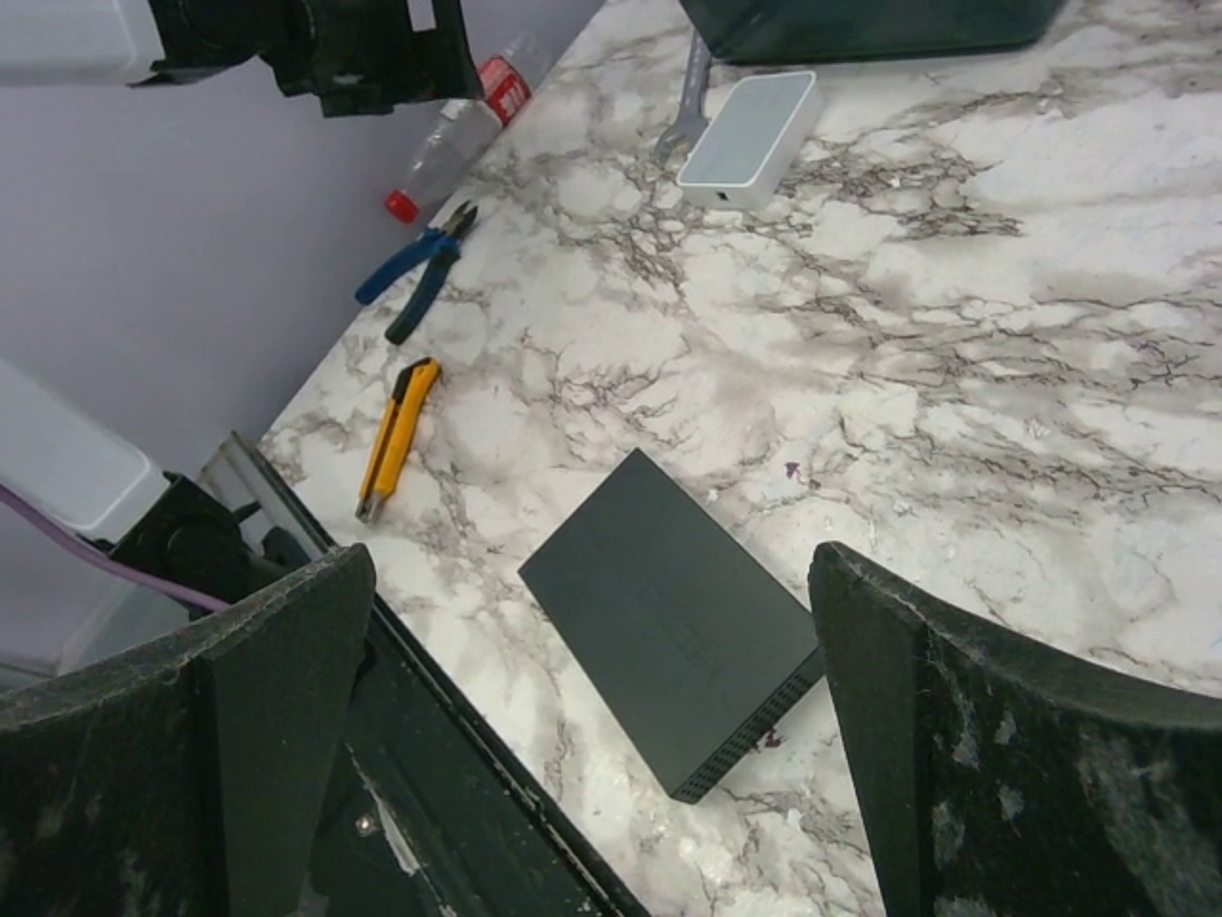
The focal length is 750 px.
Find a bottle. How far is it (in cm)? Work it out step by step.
Location: (468, 125)
Edge pixels: (442, 109), (487, 147)
Apparent size = sqrt((487 - 442)^2 + (147 - 109)^2) = 59 px
Actual size ≈ 5.6 cm
Distance from the camera = focal length * actual size / apparent size = 750 * 5.6 / 59 = 71.2 cm
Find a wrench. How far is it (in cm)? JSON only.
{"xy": [690, 125], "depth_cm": 58.4}
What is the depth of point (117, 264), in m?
0.645
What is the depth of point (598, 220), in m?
0.596
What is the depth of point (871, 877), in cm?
28.7
